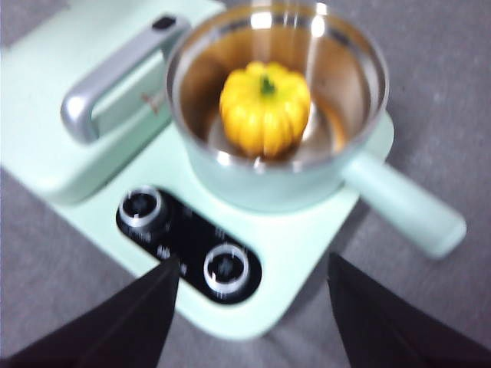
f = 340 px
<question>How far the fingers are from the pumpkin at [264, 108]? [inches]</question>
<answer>6.6 in.</answer>
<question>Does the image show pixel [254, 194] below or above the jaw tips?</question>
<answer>Above.</answer>
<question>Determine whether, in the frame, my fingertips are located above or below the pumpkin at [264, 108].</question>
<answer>Below.</answer>
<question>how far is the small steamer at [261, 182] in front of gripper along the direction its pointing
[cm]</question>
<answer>11.2 cm.</answer>
